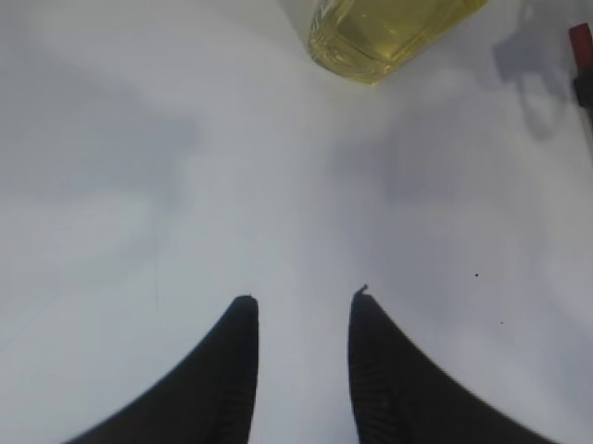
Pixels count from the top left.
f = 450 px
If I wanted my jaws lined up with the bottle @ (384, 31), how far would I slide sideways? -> Right by 1.8 inches
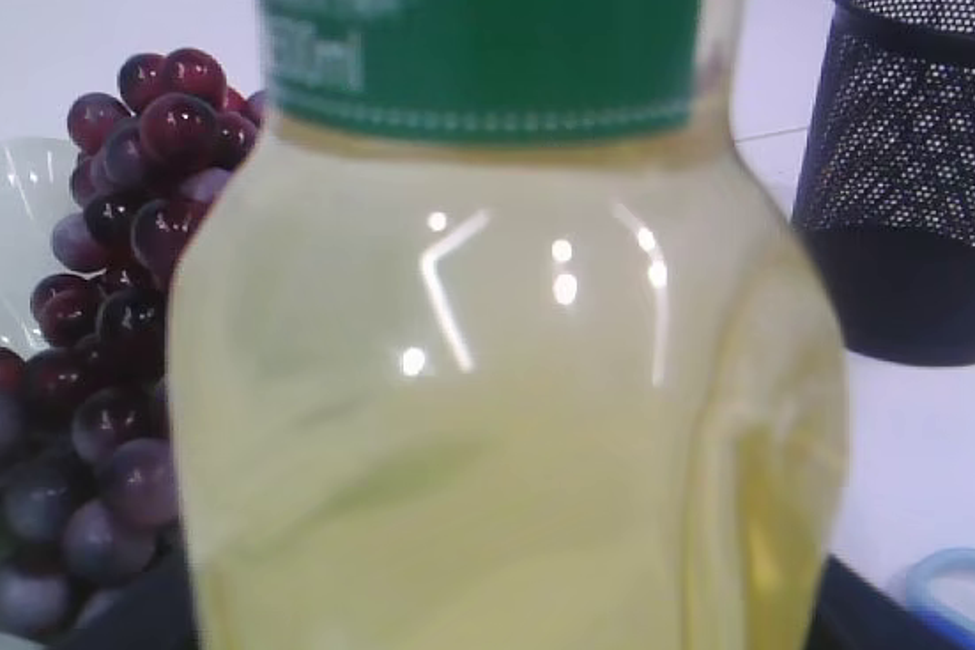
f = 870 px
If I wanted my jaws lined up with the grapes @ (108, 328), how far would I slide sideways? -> Left by 3.5 inches
